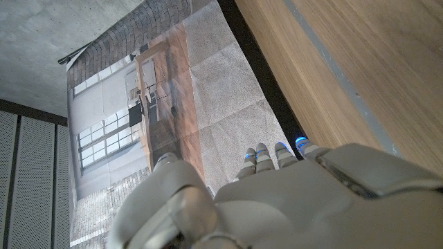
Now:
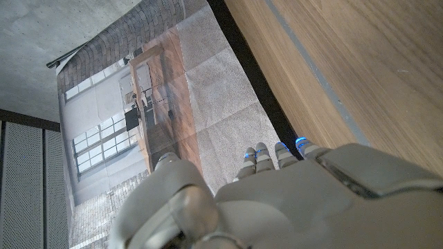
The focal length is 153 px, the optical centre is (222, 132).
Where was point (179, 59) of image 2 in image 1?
[184, 54]
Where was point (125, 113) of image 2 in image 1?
[129, 109]
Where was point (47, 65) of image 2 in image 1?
[58, 61]
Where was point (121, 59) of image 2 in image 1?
[127, 56]
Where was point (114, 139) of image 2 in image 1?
[117, 134]
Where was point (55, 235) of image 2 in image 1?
[62, 227]
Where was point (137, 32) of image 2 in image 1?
[144, 28]
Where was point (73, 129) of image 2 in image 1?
[79, 124]
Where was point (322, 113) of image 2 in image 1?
[335, 109]
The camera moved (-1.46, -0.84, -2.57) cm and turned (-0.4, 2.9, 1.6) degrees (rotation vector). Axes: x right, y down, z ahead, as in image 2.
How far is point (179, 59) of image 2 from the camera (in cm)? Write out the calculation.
Same point in image 1: (184, 54)
Lens distortion: small, but non-square pixels can throw off triangulation
Estimated depth ≈ 62.1 cm
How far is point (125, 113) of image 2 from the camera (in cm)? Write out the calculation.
Same point in image 1: (129, 109)
Lens distortion: small
Corrected for the turn = (129, 109) rotated by (0.4, -2.9, -1.6) degrees = (117, 110)
Disparity in x = 117 - 125 = -8 px, too small to triangulate
Estimated depth ≈ 61.6 cm
